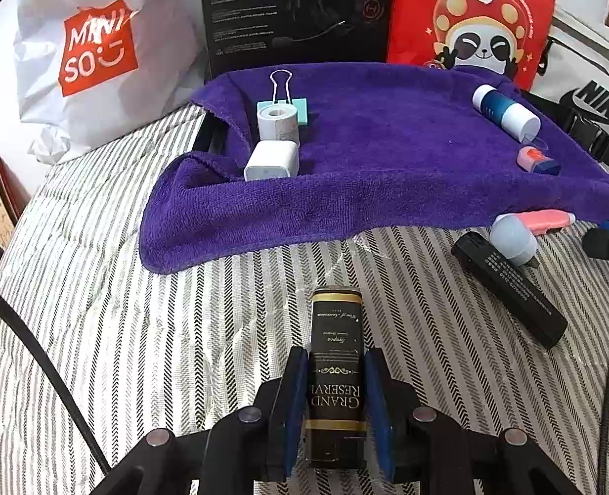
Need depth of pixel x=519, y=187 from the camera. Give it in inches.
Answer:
5.8 in
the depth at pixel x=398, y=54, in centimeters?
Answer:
29.7 cm
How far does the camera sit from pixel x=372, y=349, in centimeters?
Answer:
11.1 cm
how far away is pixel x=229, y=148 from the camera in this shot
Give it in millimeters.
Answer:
195 mm
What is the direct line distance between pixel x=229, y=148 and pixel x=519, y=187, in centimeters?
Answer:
18.8 cm
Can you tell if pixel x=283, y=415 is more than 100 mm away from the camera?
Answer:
no
